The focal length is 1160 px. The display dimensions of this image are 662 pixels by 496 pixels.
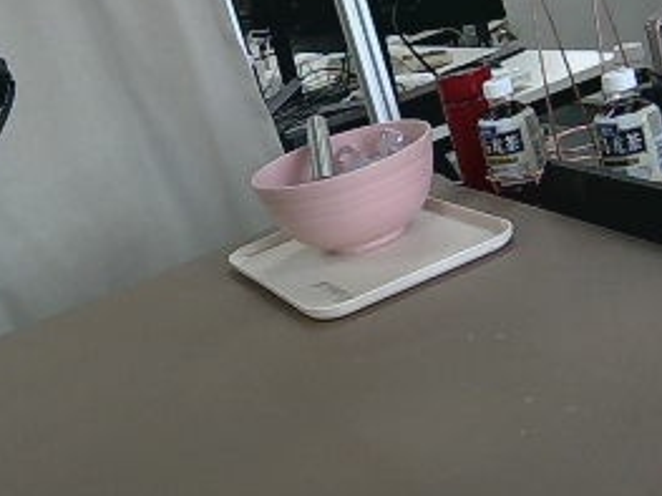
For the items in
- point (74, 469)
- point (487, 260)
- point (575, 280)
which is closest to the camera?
point (74, 469)

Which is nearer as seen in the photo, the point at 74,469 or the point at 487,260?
the point at 74,469

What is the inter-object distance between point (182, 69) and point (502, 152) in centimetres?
82.5

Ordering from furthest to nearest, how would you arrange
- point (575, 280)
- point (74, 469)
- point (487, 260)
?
1. point (487, 260)
2. point (575, 280)
3. point (74, 469)

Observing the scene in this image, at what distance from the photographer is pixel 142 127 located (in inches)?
76.23

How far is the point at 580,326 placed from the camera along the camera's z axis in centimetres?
88.8

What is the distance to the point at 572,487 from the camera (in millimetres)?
682

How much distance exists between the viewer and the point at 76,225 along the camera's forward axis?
6.319 ft

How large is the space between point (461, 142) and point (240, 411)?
0.539 metres

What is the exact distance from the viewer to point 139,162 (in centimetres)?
194.4

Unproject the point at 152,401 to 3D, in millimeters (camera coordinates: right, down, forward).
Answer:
(-155, 133, 1003)

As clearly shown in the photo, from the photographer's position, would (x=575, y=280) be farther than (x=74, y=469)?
Yes

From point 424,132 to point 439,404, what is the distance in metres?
0.480

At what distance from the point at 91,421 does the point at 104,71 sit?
102.0 cm

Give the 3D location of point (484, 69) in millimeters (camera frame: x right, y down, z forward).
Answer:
(171, -201, 1313)

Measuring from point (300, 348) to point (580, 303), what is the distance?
241mm

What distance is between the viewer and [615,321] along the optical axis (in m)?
0.879

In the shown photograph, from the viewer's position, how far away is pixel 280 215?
1.207m

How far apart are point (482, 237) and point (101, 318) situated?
1.423ft

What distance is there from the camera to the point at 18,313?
191.6 centimetres

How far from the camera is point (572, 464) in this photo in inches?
27.77

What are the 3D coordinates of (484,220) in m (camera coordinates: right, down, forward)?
(0.151, -0.028, 1.165)
